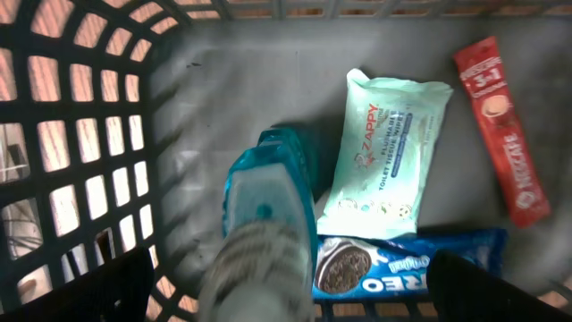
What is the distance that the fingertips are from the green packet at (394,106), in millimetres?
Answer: 154 mm
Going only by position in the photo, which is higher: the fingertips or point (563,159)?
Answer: point (563,159)
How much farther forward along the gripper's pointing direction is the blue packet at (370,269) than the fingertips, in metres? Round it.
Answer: 0.10 m
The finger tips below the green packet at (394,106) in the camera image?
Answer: yes
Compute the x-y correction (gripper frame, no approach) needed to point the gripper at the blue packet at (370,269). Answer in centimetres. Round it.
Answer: right 7 cm; down 11 cm
